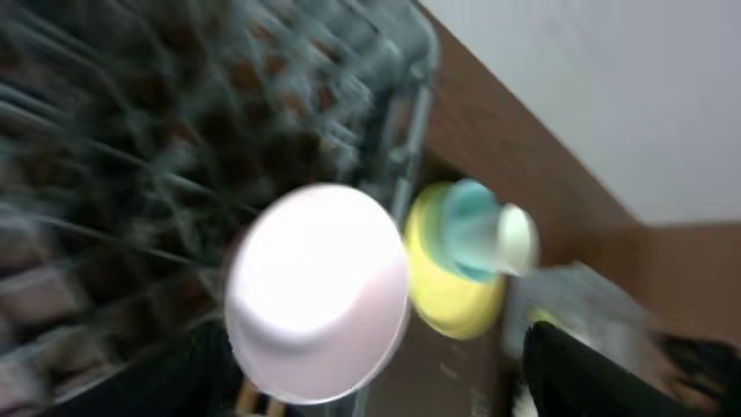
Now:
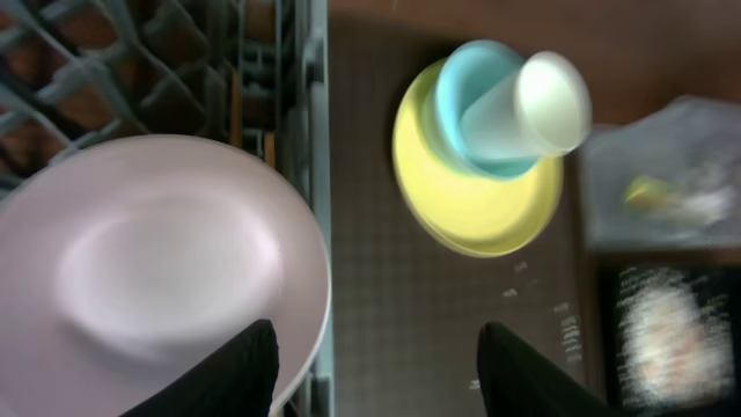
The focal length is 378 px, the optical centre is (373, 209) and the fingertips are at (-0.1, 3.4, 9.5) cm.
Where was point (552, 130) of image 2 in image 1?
[514, 256]
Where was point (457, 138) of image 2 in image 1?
[449, 242]
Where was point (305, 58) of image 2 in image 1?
[391, 158]
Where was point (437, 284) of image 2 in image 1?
[405, 343]
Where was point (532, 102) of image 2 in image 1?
[509, 233]
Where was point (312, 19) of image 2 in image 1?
[406, 139]
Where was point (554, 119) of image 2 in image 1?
[516, 249]
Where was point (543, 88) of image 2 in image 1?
[515, 227]
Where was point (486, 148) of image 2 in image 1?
[463, 256]
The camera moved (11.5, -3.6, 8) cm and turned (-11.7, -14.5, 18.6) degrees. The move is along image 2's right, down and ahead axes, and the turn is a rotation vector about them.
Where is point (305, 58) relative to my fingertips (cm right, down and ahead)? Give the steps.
Same point in image 1: (391, 158)
Lens distortion: small
With the camera's turn undone = (391, 158) rotated by (11.7, 14.5, -18.6) degrees = (460, 53)
Shift in x = 460 - 305 = 155 px
Pixels from centre = 460 - 373 = 87 px
Depth = (focal length * move right - pixels from centre * move ahead) / shift = (378 * 11.5 - 87 * 8) / 155 = (4347 - 696) / 155 = 3651 / 155 = 23.6 cm
Right of the camera = (x - centre x) * depth / focal length = (305 - 373) * 23.6 / 378 = -4.2 cm
Down from the camera = (y - centre y) * depth / focal length = (58 - 209) * 23.6 / 378 = -9.4 cm
Offset = (right, down, depth) - fingertips = (-4.2, -9.4, 23.6) - (-0.1, 3.4, 9.5) = (-4.1, -12.8, 14.1) cm
If I closed now, would that point be between the fingertips? no
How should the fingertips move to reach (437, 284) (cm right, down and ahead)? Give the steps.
Same point in image 1: (405, 343)
Lens distortion: small
With the camera's turn undone = (405, 343) rotated by (11.7, 14.5, -18.6) degrees = (531, 235)
Shift in x = 531 - 437 = 94 px
Pixels from centre = 531 - 373 = 158 px
Depth = (focal length * move right - pixels from centre * move ahead) / shift = (378 * 11.5 - 158 * 8) / 94 = (4347 - 1264) / 94 = 3083 / 94 = 32.8 cm
Right of the camera = (x - centre x) * depth / focal length = (437 - 373) * 32.8 / 378 = 5.6 cm
Down from the camera = (y - centre y) * depth / focal length = (284 - 209) * 32.8 / 378 = 6.5 cm
Offset = (right, down, depth) - fingertips = (5.6, 6.5, 32.8) - (-0.1, 3.4, 9.5) = (5.7, 3.1, 23.3) cm
If I closed now, would that point be between the fingertips? no
